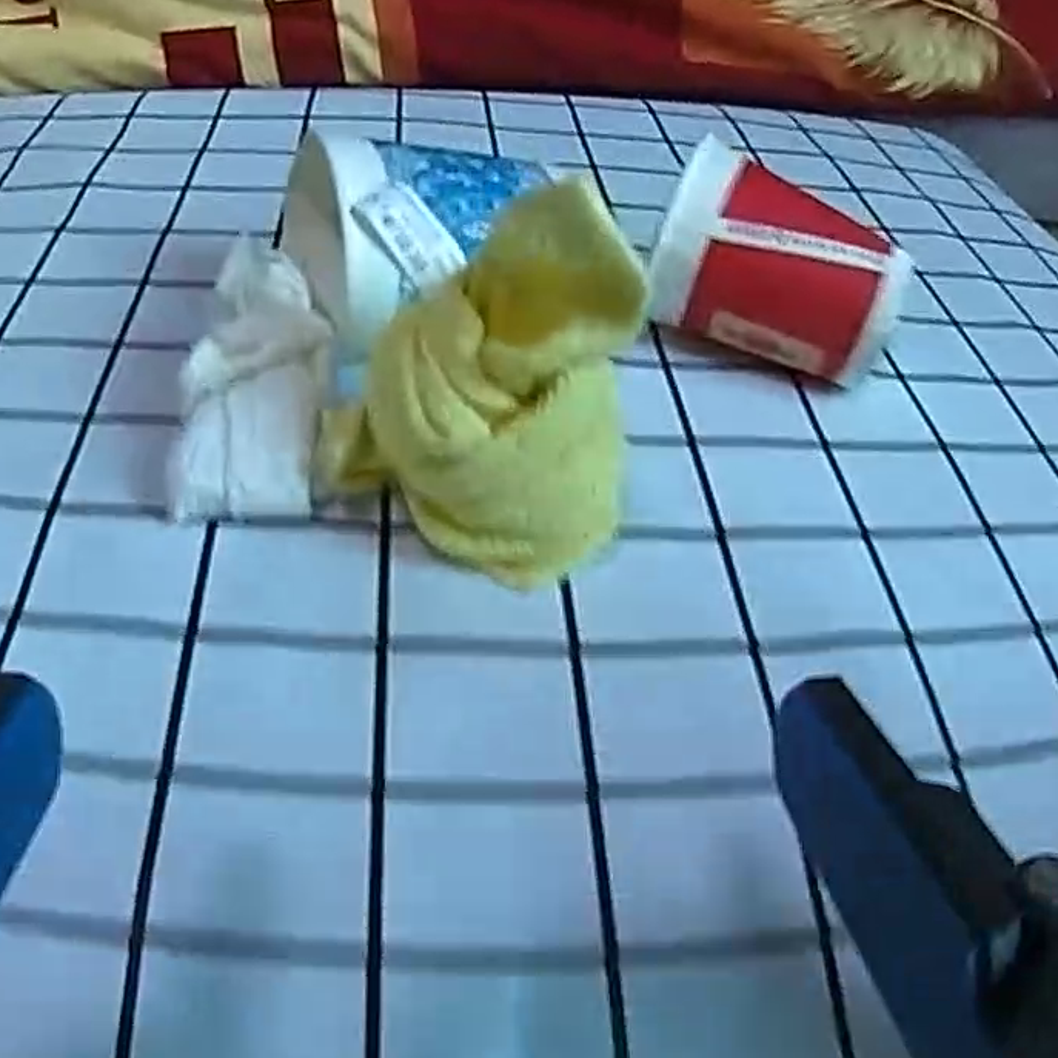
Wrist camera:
### Which direction, right or left, would a robot push the yellow cloth at (492, 413) to get it to the red paper cup?
Right.

### Is the yellow cloth at (492, 413) too wide relative to a 0.025 m gripper opening?
Yep.

